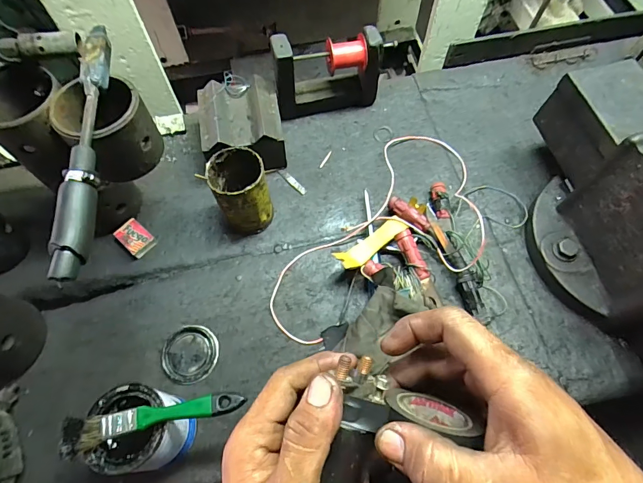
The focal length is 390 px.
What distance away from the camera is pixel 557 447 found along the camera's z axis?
170 millimetres

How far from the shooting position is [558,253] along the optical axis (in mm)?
533

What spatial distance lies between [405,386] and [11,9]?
204.4cm

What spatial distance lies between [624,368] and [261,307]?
0.48m

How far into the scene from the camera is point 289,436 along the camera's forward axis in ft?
0.65

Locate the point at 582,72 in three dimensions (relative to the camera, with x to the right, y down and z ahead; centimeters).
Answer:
(34.9, -22.5, 52.1)

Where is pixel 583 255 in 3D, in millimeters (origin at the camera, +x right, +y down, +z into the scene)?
(356, 20, 531)

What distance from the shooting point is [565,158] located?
1.878 feet

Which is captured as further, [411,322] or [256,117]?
[256,117]

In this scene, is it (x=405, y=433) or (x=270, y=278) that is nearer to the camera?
(x=405, y=433)

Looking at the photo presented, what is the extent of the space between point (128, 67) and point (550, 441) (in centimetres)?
82.0

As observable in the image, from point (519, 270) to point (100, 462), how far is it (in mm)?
566

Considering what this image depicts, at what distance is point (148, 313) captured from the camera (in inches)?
21.64

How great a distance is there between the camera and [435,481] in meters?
0.17

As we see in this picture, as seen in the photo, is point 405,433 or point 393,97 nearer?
point 405,433

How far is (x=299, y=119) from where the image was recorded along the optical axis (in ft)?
2.25

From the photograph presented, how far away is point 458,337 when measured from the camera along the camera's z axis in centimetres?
20.7

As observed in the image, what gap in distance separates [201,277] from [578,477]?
0.50 metres

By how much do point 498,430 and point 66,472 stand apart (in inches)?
20.40

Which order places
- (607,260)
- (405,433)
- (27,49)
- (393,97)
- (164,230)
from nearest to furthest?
(405,433) → (27,49) → (607,260) → (164,230) → (393,97)

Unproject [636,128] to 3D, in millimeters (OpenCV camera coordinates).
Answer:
(387, -139, 480)

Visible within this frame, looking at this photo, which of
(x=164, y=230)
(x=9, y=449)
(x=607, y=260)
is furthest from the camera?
(x=164, y=230)

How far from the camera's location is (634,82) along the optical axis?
1.687ft
